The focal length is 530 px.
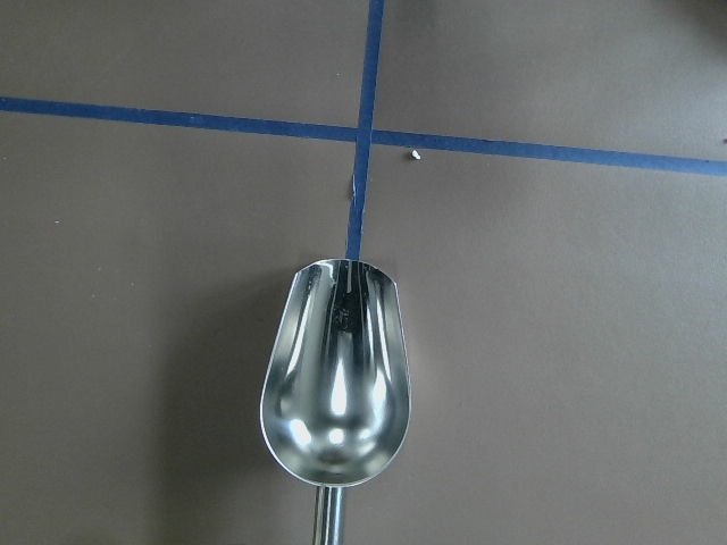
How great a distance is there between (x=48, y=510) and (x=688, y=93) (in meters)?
0.55

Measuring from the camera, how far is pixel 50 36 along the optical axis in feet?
1.23

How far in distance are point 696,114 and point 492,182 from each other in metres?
0.15

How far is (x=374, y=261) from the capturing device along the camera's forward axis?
377mm

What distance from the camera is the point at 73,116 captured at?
375mm

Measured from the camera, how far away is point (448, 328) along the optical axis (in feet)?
1.24

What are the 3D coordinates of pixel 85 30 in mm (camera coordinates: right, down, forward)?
(-199, -172, 373)

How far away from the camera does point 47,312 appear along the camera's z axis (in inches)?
14.90

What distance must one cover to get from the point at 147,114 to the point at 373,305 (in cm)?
21.1

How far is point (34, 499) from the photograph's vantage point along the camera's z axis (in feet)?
1.25

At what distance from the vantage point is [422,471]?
38.0 centimetres

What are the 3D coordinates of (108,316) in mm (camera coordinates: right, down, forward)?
(-185, 33, 378)

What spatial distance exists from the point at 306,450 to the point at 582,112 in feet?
0.99

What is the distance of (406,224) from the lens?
14.81 inches

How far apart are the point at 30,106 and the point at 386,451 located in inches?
13.70

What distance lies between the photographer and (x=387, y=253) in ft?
1.24

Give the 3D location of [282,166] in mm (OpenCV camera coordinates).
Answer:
(-59, -75, 375)

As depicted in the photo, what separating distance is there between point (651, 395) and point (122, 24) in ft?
1.52
